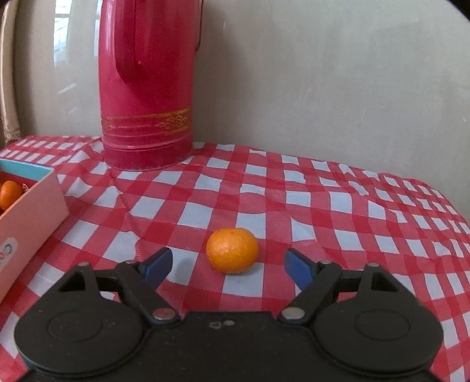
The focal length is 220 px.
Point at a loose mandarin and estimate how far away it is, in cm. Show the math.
Pixel: (232, 250)
Edges: (205, 251), (259, 251)
Size in pixels = 259 − 205 = 54 px
Actual size ≈ 4.0 cm
Distance = focal length × actual size ÷ size in pixels = 220 × 4.0 ÷ 54 = 16.3 cm
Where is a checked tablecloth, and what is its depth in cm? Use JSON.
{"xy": [322, 206], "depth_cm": 24.5}
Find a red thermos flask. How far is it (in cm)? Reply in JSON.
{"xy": [147, 88], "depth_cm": 22.9}
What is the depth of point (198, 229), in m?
0.205
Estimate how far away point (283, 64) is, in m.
0.311
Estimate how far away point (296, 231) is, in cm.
20.7
